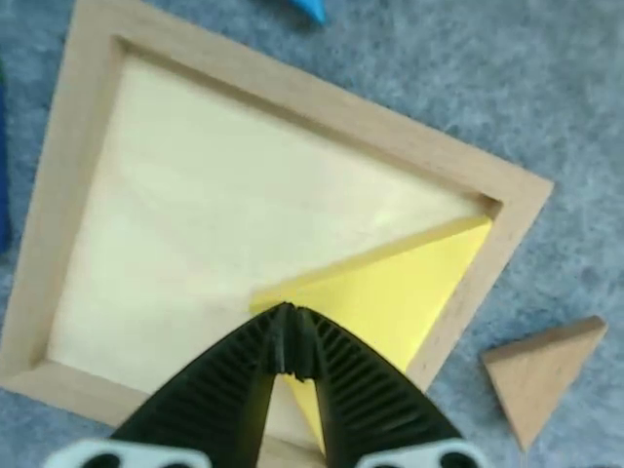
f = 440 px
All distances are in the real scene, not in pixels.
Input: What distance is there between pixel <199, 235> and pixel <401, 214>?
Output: 5.6 cm
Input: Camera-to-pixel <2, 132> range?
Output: 11.6 cm
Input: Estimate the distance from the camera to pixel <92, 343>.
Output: 13.6 cm
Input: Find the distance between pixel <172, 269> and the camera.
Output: 12.7 cm
